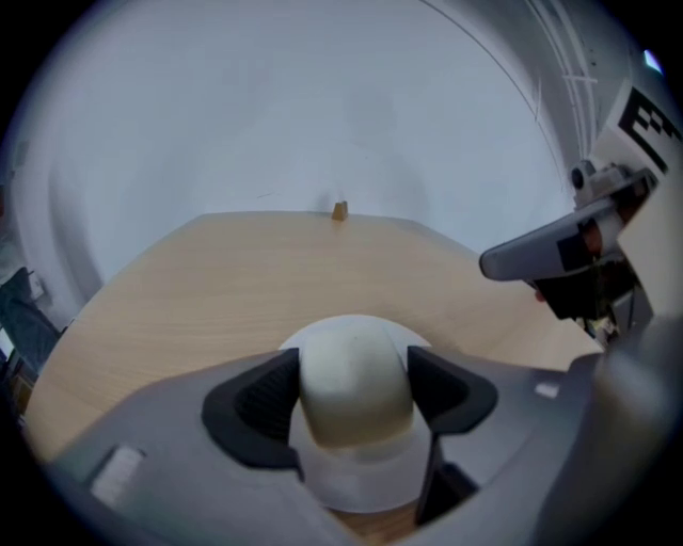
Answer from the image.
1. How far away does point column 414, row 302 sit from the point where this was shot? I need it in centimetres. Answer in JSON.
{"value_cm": 21.7}
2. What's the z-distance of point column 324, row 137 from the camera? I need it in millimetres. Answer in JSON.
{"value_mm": 489}
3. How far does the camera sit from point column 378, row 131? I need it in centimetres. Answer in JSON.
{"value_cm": 52.1}
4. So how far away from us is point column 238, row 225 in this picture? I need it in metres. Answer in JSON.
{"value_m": 0.406}
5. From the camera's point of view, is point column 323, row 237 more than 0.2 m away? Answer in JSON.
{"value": true}
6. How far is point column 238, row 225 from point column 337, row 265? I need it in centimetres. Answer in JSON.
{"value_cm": 34.1}
